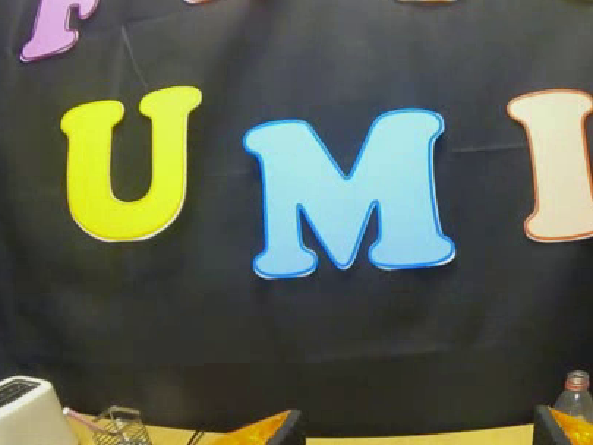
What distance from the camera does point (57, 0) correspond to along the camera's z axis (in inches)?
36.79

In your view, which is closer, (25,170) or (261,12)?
(261,12)

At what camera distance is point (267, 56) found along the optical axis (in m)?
0.850

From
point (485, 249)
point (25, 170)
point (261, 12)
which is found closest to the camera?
point (485, 249)

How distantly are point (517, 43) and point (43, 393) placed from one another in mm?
1158

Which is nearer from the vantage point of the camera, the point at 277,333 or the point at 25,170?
the point at 277,333

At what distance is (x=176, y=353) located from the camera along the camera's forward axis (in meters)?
0.895

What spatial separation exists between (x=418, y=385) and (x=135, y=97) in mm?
839

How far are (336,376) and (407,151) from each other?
487 mm

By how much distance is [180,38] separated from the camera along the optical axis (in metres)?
0.881

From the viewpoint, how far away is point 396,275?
0.810 m

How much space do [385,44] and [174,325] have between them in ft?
2.386

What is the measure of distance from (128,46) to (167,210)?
0.409 m

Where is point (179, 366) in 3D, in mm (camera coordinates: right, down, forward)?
(-249, 322, 896)

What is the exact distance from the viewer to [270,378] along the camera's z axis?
0.861m

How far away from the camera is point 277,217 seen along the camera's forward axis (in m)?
0.848

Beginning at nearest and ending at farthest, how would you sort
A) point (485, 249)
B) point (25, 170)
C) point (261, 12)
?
point (485, 249) < point (261, 12) < point (25, 170)

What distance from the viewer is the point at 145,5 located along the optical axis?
0.899 metres

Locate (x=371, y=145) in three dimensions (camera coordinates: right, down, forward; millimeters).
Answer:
(129, -155, 816)

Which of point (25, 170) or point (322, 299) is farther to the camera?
point (25, 170)

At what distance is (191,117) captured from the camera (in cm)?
87.5

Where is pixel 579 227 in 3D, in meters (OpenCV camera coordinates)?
(0.503, 0.011, 0.735)

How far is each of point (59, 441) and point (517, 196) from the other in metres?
1.010
